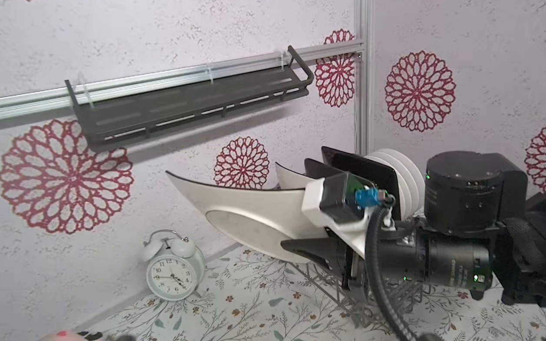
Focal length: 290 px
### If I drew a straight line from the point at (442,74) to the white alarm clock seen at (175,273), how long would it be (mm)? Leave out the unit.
799

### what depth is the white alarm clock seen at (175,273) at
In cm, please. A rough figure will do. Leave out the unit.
60

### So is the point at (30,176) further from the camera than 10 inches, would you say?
Yes

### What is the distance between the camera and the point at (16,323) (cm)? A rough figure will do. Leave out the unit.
56

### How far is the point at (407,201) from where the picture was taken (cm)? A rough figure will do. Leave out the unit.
67

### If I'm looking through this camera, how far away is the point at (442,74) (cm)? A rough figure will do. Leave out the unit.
77

